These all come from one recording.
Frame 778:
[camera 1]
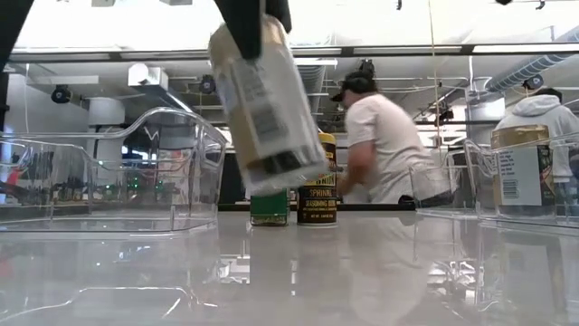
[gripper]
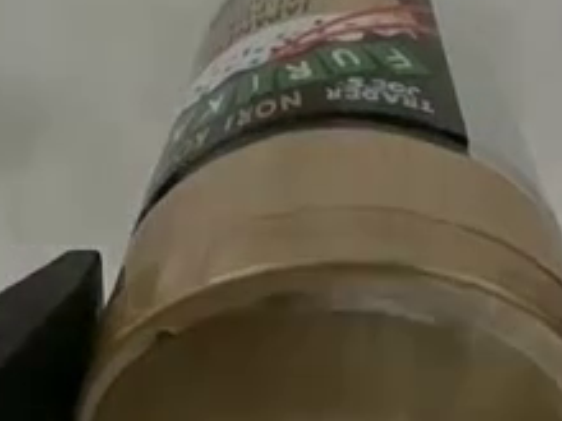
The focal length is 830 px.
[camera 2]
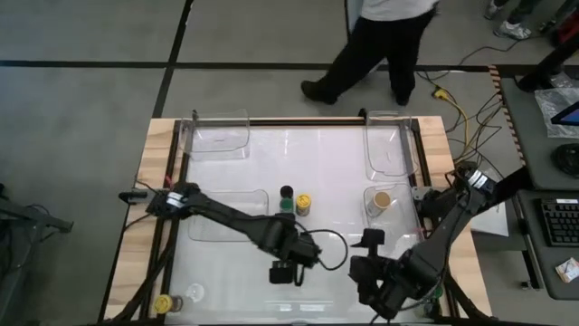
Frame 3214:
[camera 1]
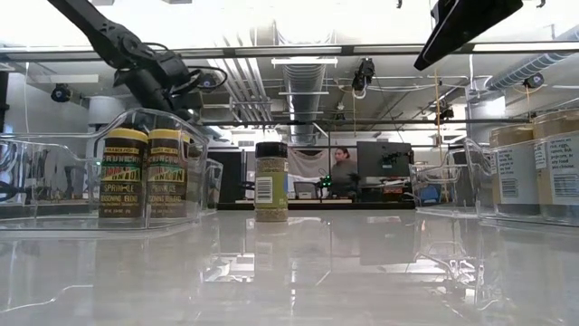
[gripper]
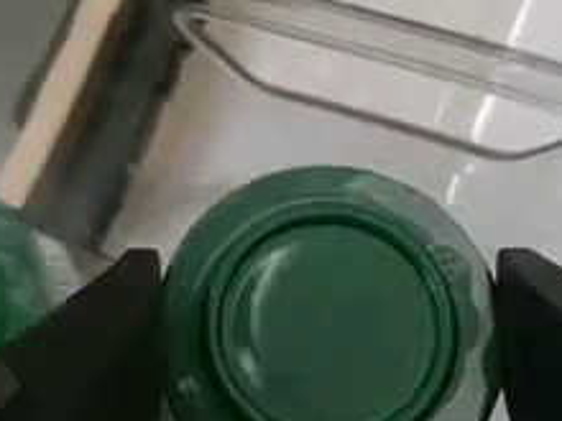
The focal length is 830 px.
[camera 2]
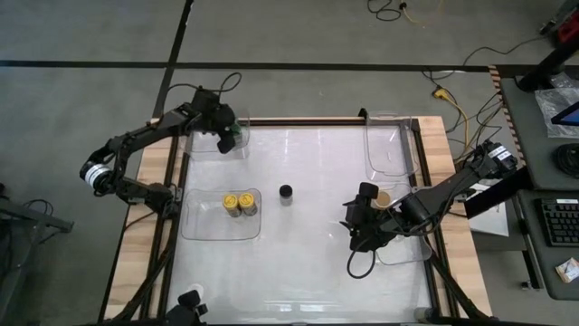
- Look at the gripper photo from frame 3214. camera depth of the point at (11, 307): 0.12 metres
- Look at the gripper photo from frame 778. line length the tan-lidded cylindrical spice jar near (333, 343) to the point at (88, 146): 0.15 metres
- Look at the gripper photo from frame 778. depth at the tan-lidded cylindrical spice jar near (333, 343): 0.08 metres
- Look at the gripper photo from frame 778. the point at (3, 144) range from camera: 0.22 metres
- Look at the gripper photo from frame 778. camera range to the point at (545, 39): 0.21 metres
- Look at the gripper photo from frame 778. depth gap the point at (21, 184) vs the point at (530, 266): 0.14 metres
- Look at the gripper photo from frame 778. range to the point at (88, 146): 0.22 metres
